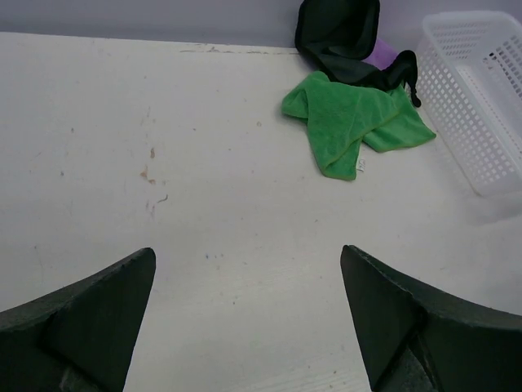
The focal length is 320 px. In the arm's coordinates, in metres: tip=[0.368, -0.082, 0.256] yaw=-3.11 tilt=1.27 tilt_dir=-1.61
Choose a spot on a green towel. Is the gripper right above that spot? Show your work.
Green towel: pixel (343, 114)
Spot straight below the gripper: (205, 304)
Offset right in the picture ≈ 0.184 m
Offset up in the picture ≈ 0.277 m
Picture right, in the arm's axes = (cos(yaw), sin(yaw)) = (cos(-3.11), sin(-3.11)) = (-1.000, -0.032)
Picture up, in the arm's axes = (-sin(yaw), cos(yaw)) = (0.032, -1.000)
Move = offset right * picture right + offset up * picture up = 0.184 * (-1.000, -0.032) + 0.277 * (0.032, -1.000) = (-0.175, -0.283) m
New position = tip + move = (0.368, -0.082) + (-0.175, -0.283) = (0.193, -0.365) m
Distance to move = sqrt((-0.175)^2 + (-0.283)^2) = 0.333 m
Lined up (within 0.02 m)? 0.333 >= 0.02, so no
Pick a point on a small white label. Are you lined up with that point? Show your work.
Small white label: pixel (361, 163)
Spot straight below the gripper: (205, 304)
Offset right in the picture ≈ 0.229 m
Offset up in the picture ≈ 0.220 m
Picture right, in the arm's axes = (cos(yaw), sin(yaw)) = (cos(-3.11), sin(-3.11)) = (-1.000, -0.032)
Picture up, in the arm's axes = (-sin(yaw), cos(yaw)) = (0.032, -1.000)
Move = offset right * picture right + offset up * picture up = 0.229 * (-1.000, -0.032) + 0.220 * (0.032, -1.000) = (-0.222, -0.227) m
New position = tip + move = (0.368, -0.082) + (-0.222, -0.227) = (0.146, -0.309) m
Distance to move = sqrt((-0.222)^2 + (-0.227)^2) = 0.318 m
Lined up (within 0.02 m)? 0.318 >= 0.02, so no
